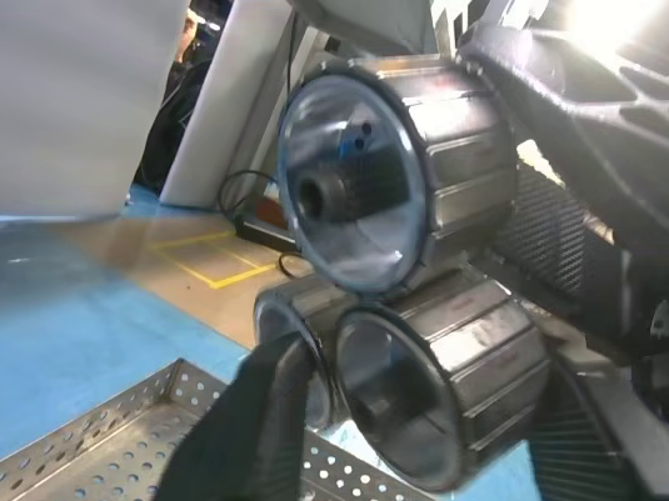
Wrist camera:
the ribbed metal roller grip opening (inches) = 1.5
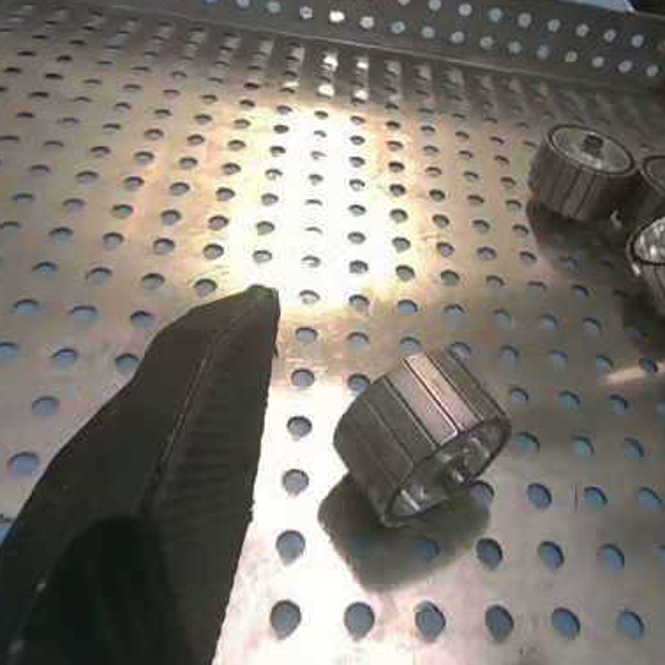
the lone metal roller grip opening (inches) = 1.4
